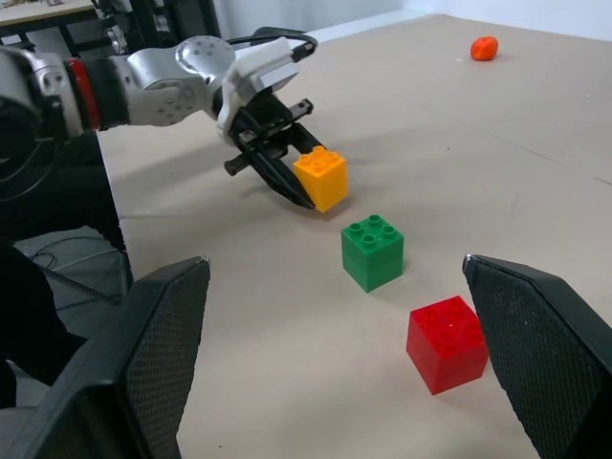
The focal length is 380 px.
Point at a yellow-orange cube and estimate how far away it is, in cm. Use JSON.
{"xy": [321, 171], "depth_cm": 28.9}
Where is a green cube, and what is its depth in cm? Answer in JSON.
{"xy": [373, 244], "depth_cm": 24.2}
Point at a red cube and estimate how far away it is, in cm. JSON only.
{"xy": [445, 346], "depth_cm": 18.4}
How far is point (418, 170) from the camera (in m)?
0.368
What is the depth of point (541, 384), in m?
0.070
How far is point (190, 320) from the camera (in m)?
0.084
